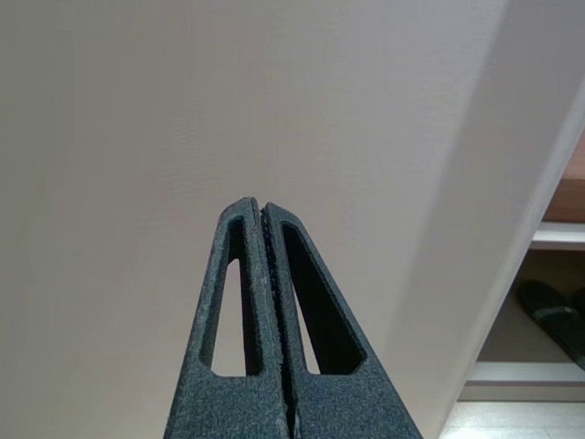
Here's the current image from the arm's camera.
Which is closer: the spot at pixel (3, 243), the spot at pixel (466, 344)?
The spot at pixel (3, 243)
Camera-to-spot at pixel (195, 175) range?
22.4 in
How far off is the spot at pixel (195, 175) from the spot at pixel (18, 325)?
13.7 in
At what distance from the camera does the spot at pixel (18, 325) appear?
26.5 in
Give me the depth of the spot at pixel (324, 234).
24.4 in
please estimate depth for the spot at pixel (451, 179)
23.4 in
